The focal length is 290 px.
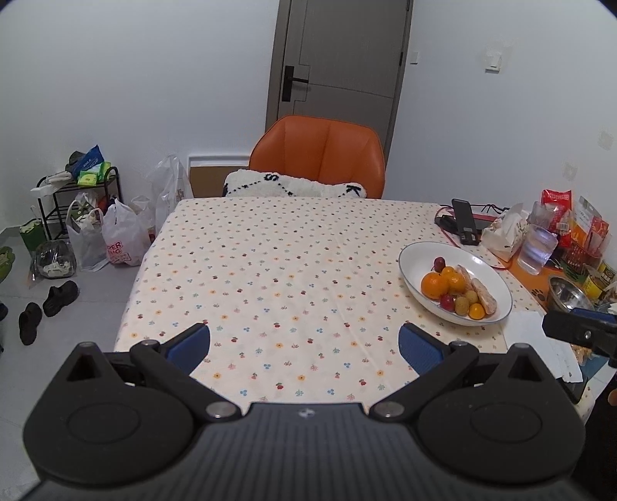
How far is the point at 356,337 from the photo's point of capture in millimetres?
341

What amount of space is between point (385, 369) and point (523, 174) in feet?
3.564

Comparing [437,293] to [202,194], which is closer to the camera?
[437,293]

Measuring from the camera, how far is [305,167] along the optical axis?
1.005m

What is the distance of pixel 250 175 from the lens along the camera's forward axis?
935mm

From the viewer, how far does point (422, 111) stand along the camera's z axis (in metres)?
1.490

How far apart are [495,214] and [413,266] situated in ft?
2.062

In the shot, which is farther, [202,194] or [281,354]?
[202,194]

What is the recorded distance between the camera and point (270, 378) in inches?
11.01

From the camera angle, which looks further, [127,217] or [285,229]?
[127,217]

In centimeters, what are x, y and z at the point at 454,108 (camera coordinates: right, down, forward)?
(78.6, -78.8, 122.4)

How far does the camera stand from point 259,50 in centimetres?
138.8

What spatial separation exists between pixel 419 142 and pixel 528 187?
849mm

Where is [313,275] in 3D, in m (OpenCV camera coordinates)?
(0.011, 0.027, 0.438)

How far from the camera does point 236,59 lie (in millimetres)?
1397

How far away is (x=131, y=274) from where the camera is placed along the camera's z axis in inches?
57.17

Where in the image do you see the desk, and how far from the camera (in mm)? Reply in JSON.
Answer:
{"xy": [270, 270], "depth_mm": 436}

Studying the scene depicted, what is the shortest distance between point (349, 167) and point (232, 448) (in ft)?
3.240
